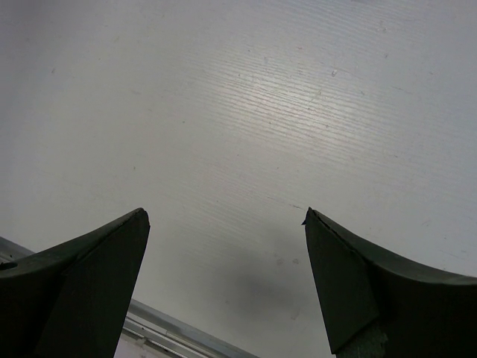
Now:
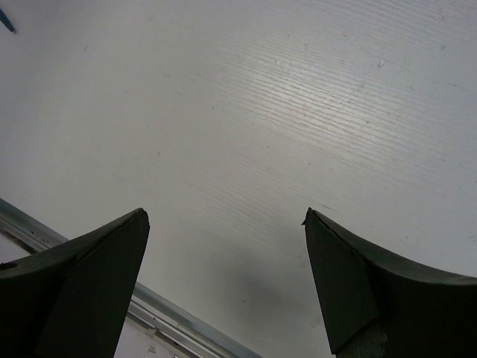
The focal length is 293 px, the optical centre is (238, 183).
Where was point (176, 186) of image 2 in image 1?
[154, 199]
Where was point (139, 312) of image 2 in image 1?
[127, 324]
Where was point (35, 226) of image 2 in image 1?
[14, 249]
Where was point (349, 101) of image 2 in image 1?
[309, 108]
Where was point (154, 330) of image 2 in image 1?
[143, 339]
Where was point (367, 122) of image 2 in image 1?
[327, 126]
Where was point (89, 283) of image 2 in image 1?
on the gripper
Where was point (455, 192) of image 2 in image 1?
[408, 184]
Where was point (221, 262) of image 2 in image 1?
[203, 267]
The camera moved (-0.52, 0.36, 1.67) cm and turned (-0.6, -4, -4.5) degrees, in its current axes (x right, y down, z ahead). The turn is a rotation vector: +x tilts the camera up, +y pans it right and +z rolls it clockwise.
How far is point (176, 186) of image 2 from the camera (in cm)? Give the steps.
Match in image 1: (154, 199)
Lens distortion: small
With the camera's turn undone = (154, 199) rotated by (0.6, 4, 4.5) degrees = (175, 190)
Parallax in y = 190 - 186 = 4 px, too small to triangulate
Estimated depth ≈ 29.1 cm
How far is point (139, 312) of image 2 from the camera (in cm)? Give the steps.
Match in image 1: (127, 324)
Lens distortion: small
With the camera's turn undone = (127, 324) rotated by (0.6, 4, 4.5) degrees = (140, 309)
Parallax in y = 309 - 312 = -3 px, too small to triangulate
Estimated depth ≈ 30.8 cm
